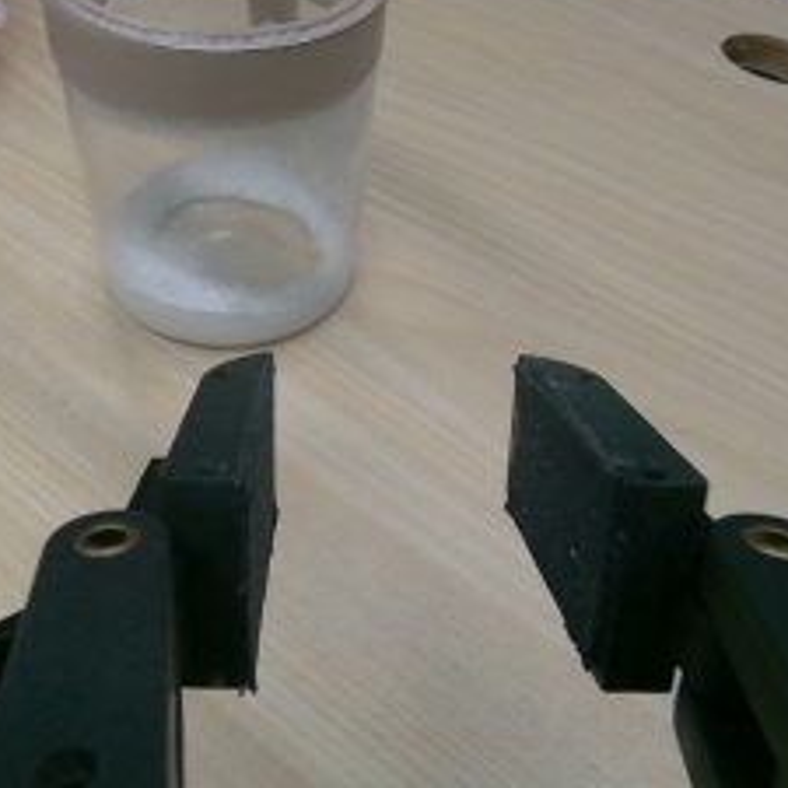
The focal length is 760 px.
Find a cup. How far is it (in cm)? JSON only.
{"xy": [211, 40], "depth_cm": 16.1}
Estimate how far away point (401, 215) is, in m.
0.267
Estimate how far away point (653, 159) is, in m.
0.302
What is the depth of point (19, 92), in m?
0.302
